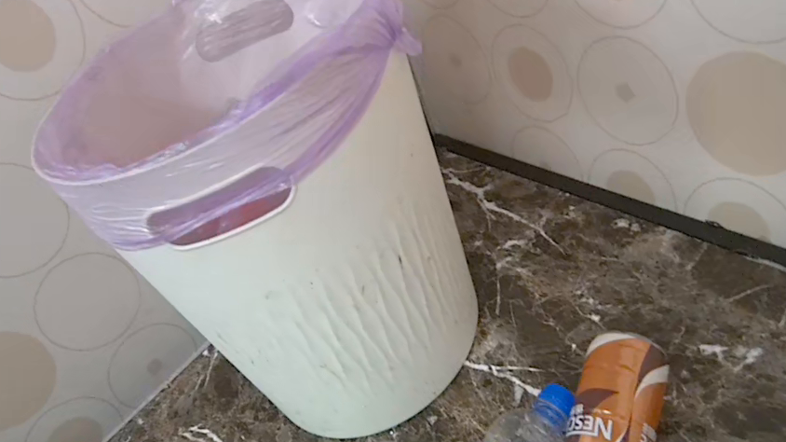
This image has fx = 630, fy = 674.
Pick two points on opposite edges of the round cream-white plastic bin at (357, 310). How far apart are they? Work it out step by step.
Physical span ≈ 36.2 cm
Opposite edges: (154, 18), (476, 324)
Span in pixels = √((476 − 154)² + (324 − 18)²) = 444 px
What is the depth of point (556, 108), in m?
0.65
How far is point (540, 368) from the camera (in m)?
0.53
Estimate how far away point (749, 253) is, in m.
0.54
